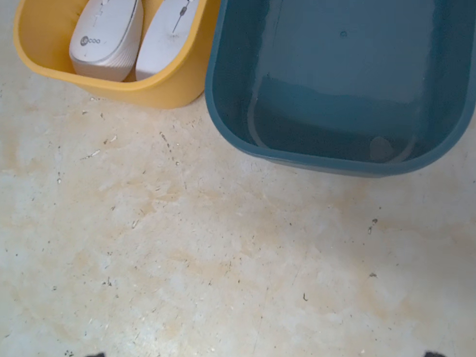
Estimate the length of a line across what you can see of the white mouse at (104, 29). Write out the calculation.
True size ≈ 5.4 cm
Opposite edges: (76, 25), (140, 36)
Size in the image = √((140 − 76)² + (36 − 25)²) = 65 px
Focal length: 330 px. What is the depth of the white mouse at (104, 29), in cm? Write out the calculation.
Depth = focal length × true size / size in the image = 330 × 5.4 / 65 = 27.4 cm
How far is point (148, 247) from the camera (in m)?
0.27
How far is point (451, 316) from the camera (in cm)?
21.9
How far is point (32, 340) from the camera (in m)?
0.28
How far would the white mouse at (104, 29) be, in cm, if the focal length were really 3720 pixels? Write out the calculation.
Depth = focal length × true size / size in the image = 3720 × 5.4 / 65 = 309.0 cm
